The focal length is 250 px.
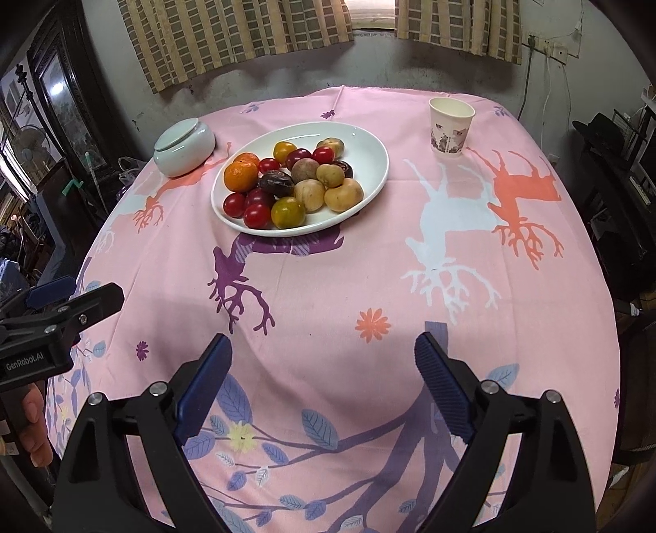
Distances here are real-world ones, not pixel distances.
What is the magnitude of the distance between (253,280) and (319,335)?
101 mm

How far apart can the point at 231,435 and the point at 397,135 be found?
482mm

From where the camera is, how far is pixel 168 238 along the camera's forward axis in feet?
1.109

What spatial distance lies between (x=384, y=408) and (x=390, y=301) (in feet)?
0.341

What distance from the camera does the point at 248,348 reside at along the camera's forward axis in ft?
0.784

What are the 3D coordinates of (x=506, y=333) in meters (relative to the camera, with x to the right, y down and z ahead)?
(0.183, 0.065, 0.199)

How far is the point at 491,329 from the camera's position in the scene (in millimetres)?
206

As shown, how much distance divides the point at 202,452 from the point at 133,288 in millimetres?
259

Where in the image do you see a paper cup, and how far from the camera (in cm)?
(449, 126), 28.6 cm

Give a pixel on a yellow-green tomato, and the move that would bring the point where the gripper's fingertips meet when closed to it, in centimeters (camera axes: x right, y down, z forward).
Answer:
(288, 212), offset (-4.2, -9.7, 14.0)

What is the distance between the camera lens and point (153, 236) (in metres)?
0.349

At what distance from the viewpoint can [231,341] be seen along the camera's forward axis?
0.247 meters

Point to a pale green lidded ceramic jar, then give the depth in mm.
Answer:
(184, 146), 387 mm

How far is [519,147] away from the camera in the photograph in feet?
1.060

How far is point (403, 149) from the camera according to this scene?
1.179ft

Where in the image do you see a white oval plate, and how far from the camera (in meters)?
(369, 141), 0.344 meters

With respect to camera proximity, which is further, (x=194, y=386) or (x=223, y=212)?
(x=223, y=212)

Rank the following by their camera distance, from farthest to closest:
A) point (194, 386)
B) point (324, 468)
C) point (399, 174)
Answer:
point (399, 174) → point (324, 468) → point (194, 386)

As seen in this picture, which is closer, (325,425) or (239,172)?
(325,425)

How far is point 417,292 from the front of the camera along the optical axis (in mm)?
243

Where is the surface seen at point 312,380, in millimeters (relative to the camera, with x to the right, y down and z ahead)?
(-12, 103, 216)
